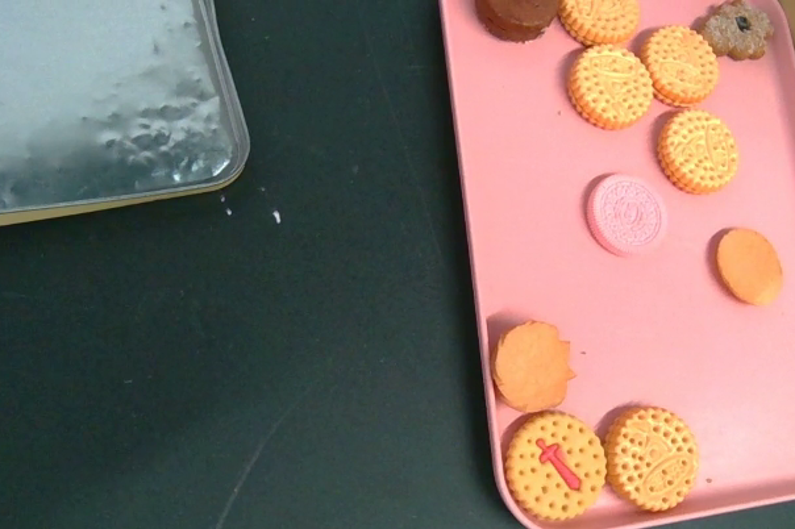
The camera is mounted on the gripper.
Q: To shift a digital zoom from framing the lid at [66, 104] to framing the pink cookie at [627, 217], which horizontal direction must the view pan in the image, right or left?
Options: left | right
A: right
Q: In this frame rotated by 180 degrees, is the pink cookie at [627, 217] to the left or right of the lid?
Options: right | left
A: left
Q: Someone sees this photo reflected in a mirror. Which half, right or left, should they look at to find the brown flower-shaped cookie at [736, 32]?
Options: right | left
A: left
